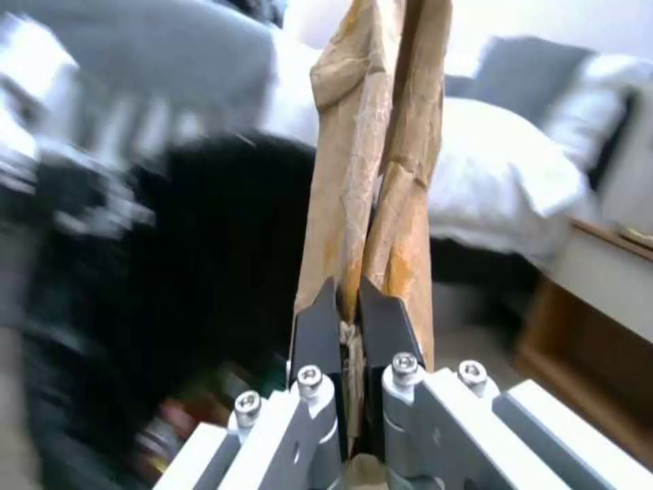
deeper of the bag at [371, 156] and the spot at pixel [194, 91] - The spot at pixel [194, 91].
deeper of the spot at pixel [494, 73] and the spot at pixel [286, 85] - The spot at pixel [494, 73].
deeper of the spot at pixel [574, 397] and the spot at pixel [449, 196] - The spot at pixel [574, 397].
deeper of the spot at pixel [552, 31] and the spot at pixel [610, 250] - The spot at pixel [552, 31].
distance between the spot at pixel [286, 85] and the bag at [371, 156] - 51.2 centimeters.
